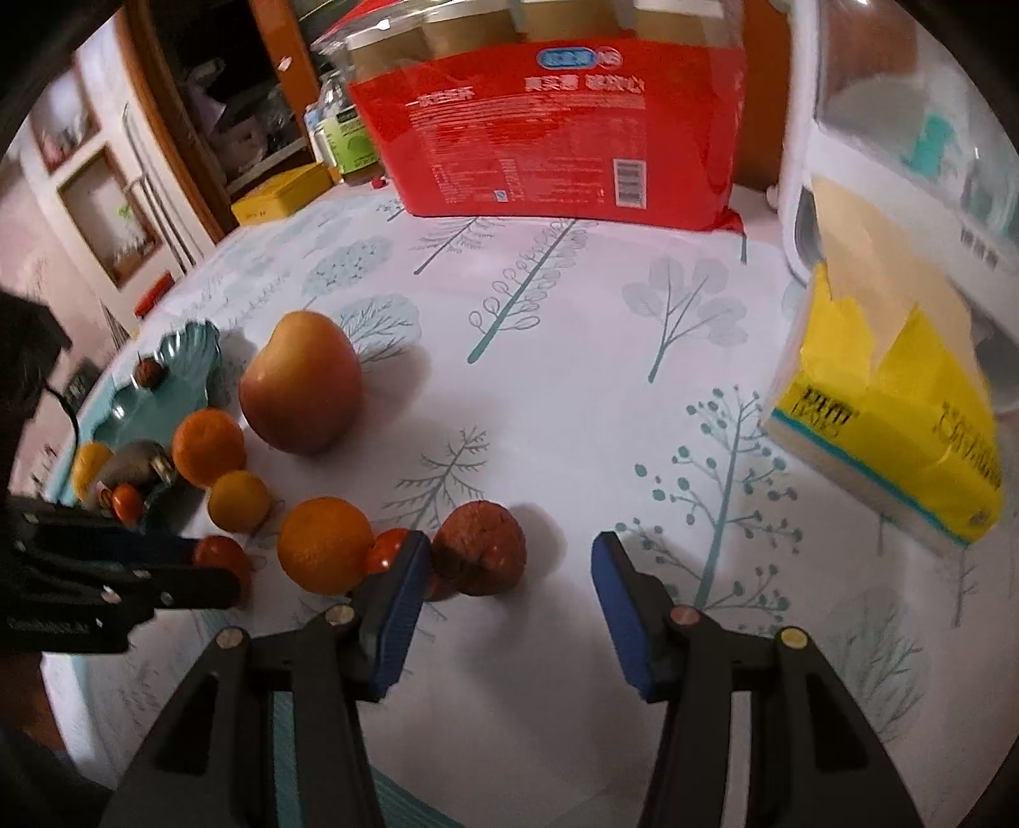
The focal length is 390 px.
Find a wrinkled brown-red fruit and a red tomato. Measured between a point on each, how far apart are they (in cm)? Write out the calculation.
Wrinkled brown-red fruit: at (479, 550), depth ~ 11.9 cm
Red tomato: at (217, 550), depth ~ 13.6 cm
Offset in the image plane ~ 12.5 cm
Depth offset = 13.6 - 11.9 = 1.7 cm
Distance = sqrt(offset in the image plane**2 + depth offset**2) = sqrt(12.5**2 + 1.7**2) = 12.6 cm
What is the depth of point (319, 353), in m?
0.152
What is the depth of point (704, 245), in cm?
22.8
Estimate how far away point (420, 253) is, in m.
0.272
